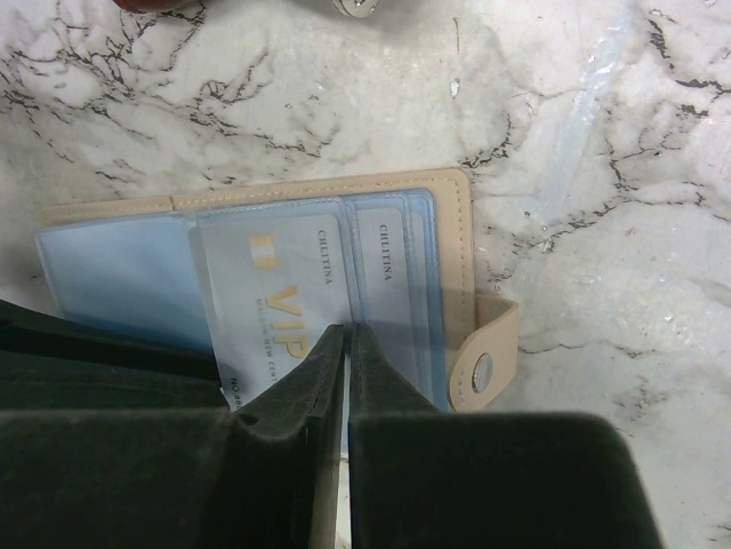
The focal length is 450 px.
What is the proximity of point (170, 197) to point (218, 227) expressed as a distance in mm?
26

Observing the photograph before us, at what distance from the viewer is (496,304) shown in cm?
14.4

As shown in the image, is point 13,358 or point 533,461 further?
point 13,358

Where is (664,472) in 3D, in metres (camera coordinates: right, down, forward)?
(0.101, 0.067, 0.151)

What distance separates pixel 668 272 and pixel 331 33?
12.3cm

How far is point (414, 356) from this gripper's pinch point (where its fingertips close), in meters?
0.02

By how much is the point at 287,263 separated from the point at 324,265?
0.01m

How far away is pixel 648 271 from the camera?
0.437ft

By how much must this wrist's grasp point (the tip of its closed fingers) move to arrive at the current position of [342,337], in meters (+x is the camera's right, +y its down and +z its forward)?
(-0.002, -0.002, -0.017)

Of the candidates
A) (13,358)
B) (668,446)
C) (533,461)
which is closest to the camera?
(533,461)

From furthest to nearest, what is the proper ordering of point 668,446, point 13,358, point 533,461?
point 668,446 → point 13,358 → point 533,461

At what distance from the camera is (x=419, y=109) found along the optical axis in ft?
0.44

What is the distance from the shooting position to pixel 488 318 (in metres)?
0.15

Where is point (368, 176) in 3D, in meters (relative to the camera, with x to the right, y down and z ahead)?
(0.000, -0.032, 0.143)

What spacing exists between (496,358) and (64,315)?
0.16 metres

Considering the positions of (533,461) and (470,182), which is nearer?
(533,461)

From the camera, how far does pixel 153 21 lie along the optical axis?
0.14 metres

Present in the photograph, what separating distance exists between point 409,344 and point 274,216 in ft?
0.20

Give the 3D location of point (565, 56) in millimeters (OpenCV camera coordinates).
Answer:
(54, -60, 121)

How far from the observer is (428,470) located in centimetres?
3.1

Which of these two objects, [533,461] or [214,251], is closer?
[533,461]

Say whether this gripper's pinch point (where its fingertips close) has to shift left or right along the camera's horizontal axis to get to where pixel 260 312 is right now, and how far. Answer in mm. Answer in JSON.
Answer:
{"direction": "left", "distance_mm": 31}

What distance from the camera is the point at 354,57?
133mm

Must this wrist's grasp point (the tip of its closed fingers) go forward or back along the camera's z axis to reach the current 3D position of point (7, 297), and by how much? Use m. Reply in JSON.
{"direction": "forward", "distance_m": 0.046}

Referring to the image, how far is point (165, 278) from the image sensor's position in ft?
0.53

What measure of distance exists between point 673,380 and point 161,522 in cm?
15.8

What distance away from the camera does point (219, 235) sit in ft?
0.50
